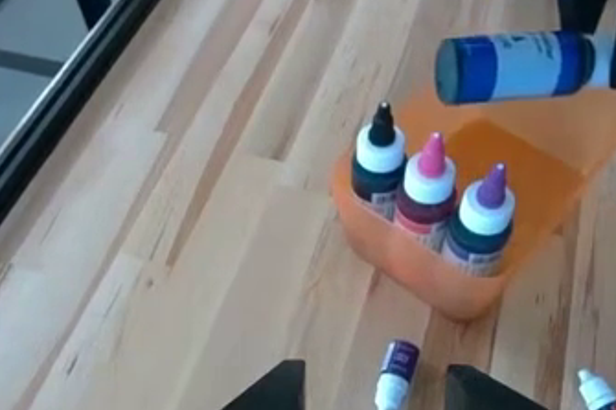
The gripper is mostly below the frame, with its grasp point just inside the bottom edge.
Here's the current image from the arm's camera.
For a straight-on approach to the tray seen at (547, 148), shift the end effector 6.1 in to the right and 0.1 in up.
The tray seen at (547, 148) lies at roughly 18.1 in from the camera.
